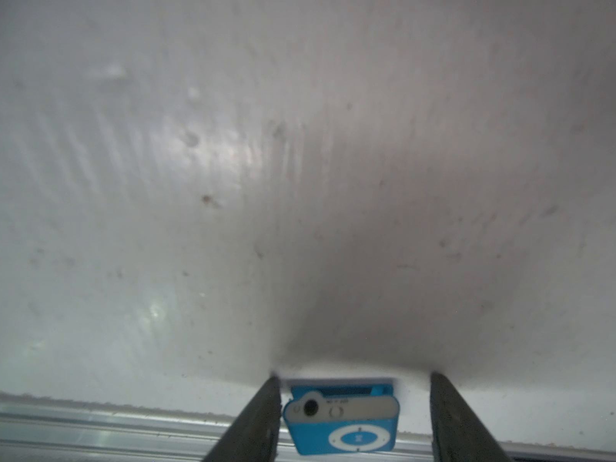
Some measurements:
Check: the spot at pixel (x=503, y=238) nearer than 100mm to camera? Yes or no? -> yes
The spot at pixel (x=47, y=363) vs the spot at pixel (x=441, y=277): is the first one nearer the camera? Yes or no? -> no
Distance of the spot at pixel (x=327, y=383) relative to the white worktop located at (x=312, y=199) (mm)? Tell me briefly. -> Estimated: 66mm.
Which is farther away in this picture, the white worktop located at (x=312, y=199) or the spot at pixel (x=327, y=383)? Tell me briefly. -> Looks like the spot at pixel (x=327, y=383).
Quick one: the spot at pixel (x=137, y=379) or the spot at pixel (x=380, y=294), which is farther out from the camera? Tell me briefly. -> The spot at pixel (x=137, y=379) is further.
If I drew a straight line from the spot at pixel (x=441, y=277) to the spot at pixel (x=503, y=238), how long would it be (mm)? Tell me briefly. -> Roughly 17mm.
